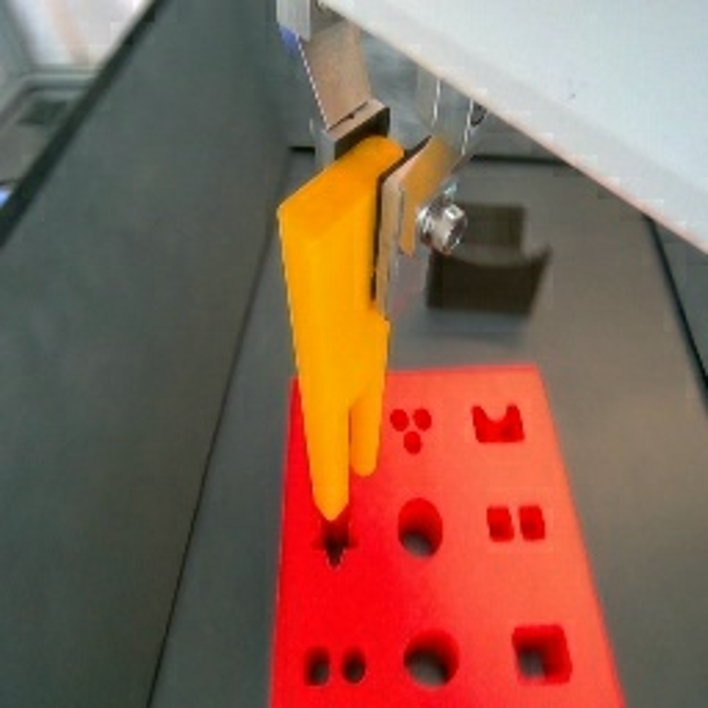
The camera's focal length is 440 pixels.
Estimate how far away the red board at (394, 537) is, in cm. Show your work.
Actual size ≈ 22.6 cm
Opposite edges: (283, 537), (579, 537)
Size in pixels = 579 − 283 = 296 px
Distance from the camera = focal length × actual size / size in pixels = 440 × 22.6 / 296 = 33.6 cm
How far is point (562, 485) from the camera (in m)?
0.35
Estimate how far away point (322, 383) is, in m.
0.15
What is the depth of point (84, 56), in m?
0.88
